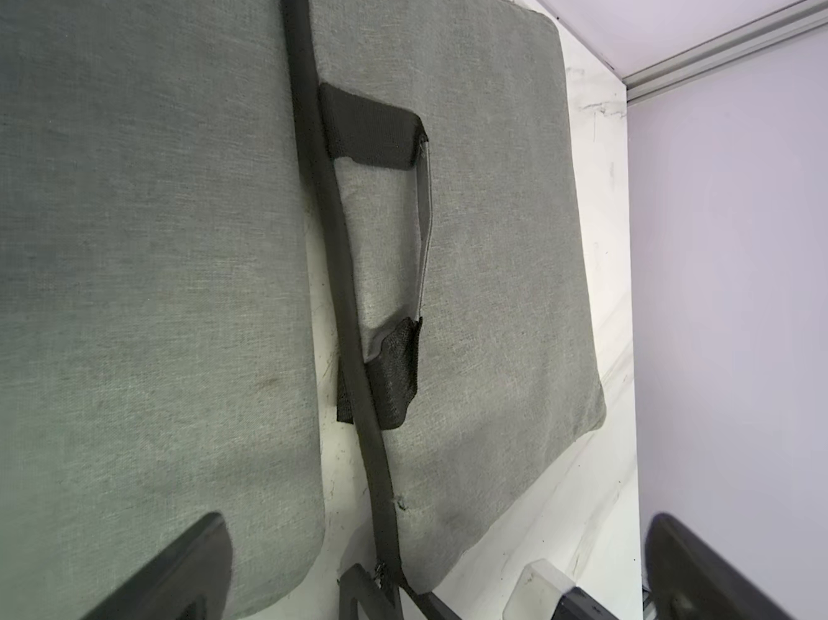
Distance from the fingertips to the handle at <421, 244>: 188 mm.
